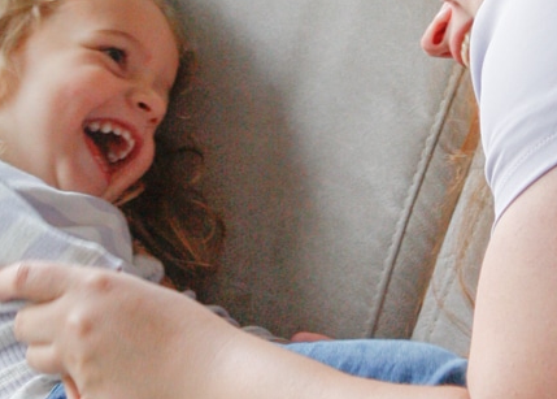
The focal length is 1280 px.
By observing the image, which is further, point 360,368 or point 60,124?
point 60,124

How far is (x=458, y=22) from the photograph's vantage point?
3.38 ft

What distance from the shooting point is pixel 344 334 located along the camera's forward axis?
1266 millimetres

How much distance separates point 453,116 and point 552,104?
0.51 metres

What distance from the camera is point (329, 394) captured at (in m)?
0.80

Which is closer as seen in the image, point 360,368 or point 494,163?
point 494,163

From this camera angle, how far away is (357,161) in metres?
1.26

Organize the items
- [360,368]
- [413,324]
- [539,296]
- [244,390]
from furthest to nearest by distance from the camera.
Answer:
[413,324], [360,368], [244,390], [539,296]

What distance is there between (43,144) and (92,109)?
0.06 m

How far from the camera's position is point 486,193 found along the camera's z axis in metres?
1.17

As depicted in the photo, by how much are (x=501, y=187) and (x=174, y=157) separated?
716 mm

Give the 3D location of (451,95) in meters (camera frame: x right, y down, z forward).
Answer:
(0.17, -0.10, 1.22)

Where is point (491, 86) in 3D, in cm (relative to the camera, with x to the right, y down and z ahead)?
(13, -7, 76)

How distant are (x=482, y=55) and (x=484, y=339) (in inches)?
7.6

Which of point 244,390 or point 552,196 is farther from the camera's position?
point 244,390

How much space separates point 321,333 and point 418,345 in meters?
0.23

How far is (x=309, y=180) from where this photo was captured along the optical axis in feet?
4.22

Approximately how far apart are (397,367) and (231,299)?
1.14 ft

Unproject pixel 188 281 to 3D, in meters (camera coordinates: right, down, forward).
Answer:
(-0.10, 0.09, 1.40)

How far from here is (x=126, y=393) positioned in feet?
3.04

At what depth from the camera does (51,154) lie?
1348 millimetres

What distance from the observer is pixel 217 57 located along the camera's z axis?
1388mm

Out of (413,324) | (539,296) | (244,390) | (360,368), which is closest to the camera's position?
(539,296)
